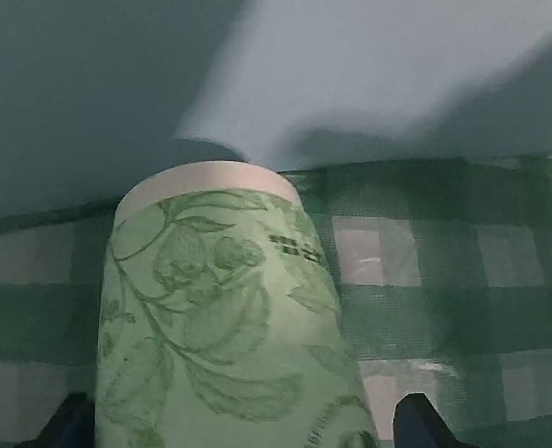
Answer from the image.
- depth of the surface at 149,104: 5.3 inches
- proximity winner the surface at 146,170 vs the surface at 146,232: The surface at 146,232
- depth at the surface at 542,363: 6.5 inches
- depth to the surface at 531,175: 8.1 inches
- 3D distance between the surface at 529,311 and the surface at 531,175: 2.9 inches
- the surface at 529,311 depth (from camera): 6.8 inches
